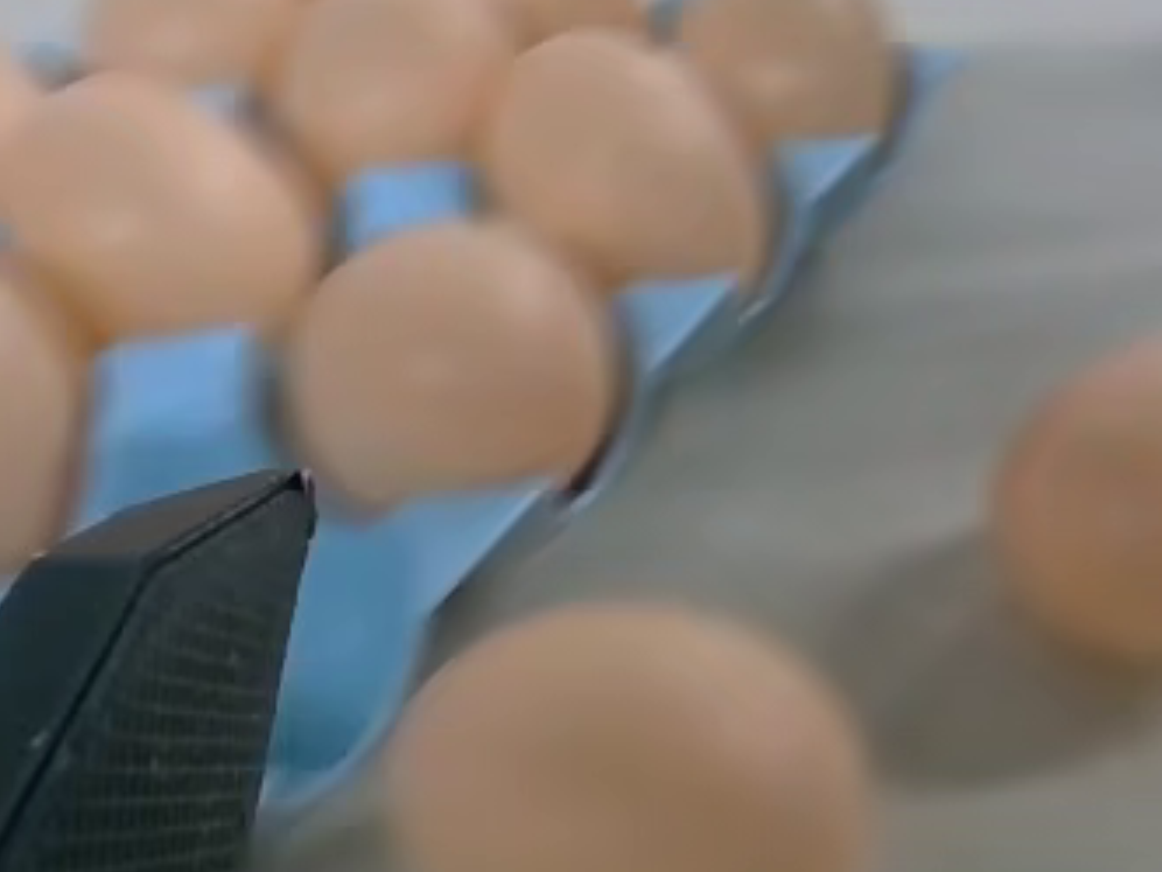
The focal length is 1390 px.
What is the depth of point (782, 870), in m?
0.129
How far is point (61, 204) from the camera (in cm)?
17.8
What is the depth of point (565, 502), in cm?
17.1
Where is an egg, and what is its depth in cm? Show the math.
Location: (453, 362)
Opposite edges: (285, 385), (610, 334)
Apparent size = √((610 - 285)² + (385 - 334)²) = 329 px
Real size ≈ 4.1 cm
Depth = focal length · real size / apparent size = 1390 · 4.1 / 329 = 17.3 cm
